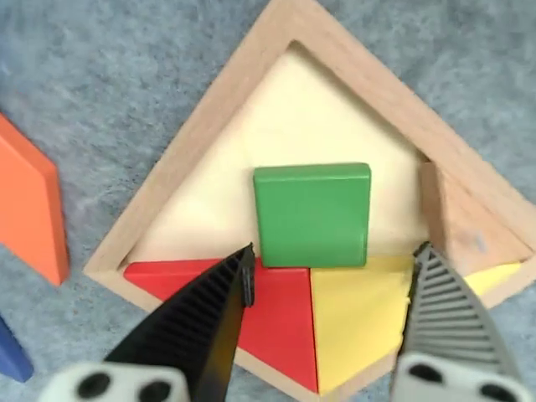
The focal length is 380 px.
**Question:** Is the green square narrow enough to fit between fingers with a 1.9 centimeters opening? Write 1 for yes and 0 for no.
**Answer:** 0

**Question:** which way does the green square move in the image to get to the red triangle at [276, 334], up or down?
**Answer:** down

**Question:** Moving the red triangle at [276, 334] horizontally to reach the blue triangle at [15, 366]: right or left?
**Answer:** left

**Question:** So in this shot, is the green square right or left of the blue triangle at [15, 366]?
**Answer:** right

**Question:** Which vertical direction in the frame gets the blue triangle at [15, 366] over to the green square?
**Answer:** up

